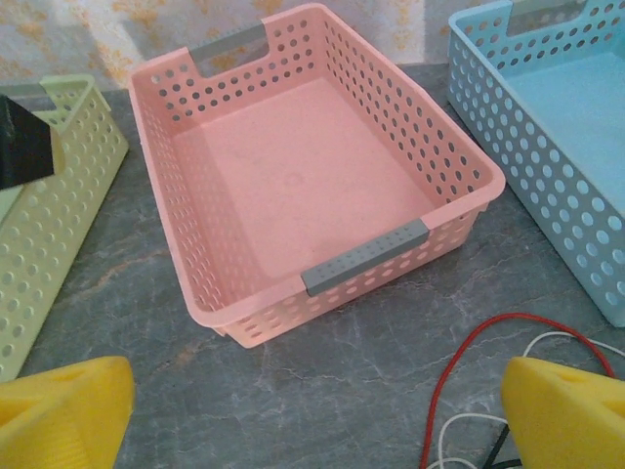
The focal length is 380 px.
depth from camera for the blue basket at (537, 93)
Measure in meters.
Answer: 0.388 m
I'm wondering whether the pink basket at (311, 176) is less wide than 0.1 m. Reply YES or NO.
Answer: NO
Please estimate how far the pink basket at (311, 176) lies from the blue basket at (537, 93). Measure in meters.
Answer: 0.250 m
